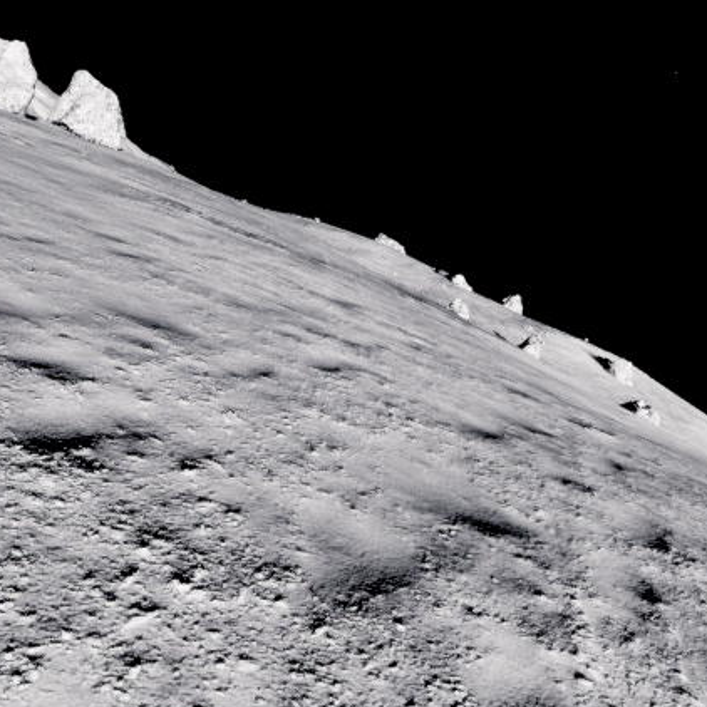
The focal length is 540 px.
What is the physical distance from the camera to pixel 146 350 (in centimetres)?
530

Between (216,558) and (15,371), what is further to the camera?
(15,371)

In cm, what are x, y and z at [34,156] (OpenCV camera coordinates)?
(-930, -571, 1459)

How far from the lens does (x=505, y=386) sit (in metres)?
11.1

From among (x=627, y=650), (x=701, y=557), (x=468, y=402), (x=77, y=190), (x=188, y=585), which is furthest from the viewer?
(x=77, y=190)

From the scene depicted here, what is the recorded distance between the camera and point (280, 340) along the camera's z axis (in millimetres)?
7555

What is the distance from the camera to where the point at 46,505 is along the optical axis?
2.86m

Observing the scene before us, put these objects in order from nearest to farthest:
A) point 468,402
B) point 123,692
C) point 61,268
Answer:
point 123,692, point 61,268, point 468,402

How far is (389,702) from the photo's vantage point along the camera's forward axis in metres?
2.70

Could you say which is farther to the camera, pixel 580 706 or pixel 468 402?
pixel 468 402

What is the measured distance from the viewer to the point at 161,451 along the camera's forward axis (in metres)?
3.82

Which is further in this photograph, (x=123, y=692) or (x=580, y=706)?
(x=580, y=706)

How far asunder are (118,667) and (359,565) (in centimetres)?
170

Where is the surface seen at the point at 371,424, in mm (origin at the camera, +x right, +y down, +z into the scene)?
(165, 784, 5991)

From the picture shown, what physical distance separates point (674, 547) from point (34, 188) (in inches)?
487

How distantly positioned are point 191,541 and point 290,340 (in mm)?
4829

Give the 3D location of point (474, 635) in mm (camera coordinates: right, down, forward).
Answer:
(724, 1728, 3425)

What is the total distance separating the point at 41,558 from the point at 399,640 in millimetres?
1978

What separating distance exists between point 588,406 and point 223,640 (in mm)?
13537

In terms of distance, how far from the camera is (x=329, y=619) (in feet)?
9.96

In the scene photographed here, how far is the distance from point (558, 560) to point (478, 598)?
1.33m

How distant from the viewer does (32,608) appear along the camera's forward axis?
229cm

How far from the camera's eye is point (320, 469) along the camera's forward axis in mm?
4573
